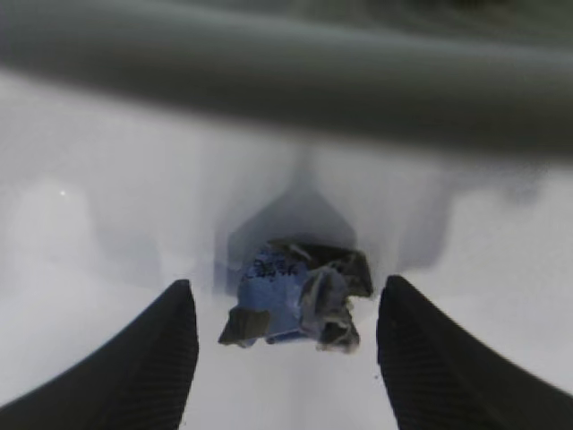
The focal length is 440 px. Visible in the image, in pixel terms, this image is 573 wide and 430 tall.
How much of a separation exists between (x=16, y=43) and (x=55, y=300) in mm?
76

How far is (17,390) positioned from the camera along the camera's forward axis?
0.499 ft

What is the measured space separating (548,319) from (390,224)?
0.057 meters

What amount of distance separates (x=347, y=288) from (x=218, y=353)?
5.4 cm

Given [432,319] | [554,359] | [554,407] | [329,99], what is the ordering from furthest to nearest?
[554,359] > [329,99] > [432,319] > [554,407]

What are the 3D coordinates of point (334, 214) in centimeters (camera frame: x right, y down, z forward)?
(1.3, 0.5, 12.6)

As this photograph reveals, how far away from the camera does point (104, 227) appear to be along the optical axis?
0.131 meters

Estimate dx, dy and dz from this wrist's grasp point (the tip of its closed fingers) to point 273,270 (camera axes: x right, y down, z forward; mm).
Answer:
(-3, -5, 4)

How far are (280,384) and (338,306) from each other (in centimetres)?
4.9

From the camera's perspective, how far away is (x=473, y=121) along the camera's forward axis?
116 mm

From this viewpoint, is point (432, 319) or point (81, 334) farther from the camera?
point (81, 334)

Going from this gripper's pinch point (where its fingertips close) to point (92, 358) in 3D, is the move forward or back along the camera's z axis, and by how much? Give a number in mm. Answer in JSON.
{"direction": "back", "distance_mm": 42}

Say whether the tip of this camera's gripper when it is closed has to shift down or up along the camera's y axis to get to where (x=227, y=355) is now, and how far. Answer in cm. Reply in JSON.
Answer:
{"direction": "down", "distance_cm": 2.6}

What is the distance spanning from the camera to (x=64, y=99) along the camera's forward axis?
11.9cm

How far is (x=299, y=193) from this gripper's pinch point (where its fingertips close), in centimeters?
2.7

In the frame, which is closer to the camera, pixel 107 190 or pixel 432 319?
pixel 432 319

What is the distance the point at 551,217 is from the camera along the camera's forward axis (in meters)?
0.123

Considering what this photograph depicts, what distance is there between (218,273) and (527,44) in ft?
0.341

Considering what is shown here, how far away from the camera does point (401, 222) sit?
0.413ft

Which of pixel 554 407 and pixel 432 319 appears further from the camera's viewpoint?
pixel 432 319

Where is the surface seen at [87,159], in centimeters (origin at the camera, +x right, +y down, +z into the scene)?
(-5.6, -1.1, 12.4)

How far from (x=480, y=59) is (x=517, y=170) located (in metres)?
0.032

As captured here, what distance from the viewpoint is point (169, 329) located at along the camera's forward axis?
9.4cm

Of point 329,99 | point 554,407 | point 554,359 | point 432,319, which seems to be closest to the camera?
point 554,407

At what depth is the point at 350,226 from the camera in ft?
0.417

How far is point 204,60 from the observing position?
11.4 centimetres

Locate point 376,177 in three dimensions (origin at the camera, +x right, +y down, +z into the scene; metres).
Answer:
(0.025, -0.006, 0.122)
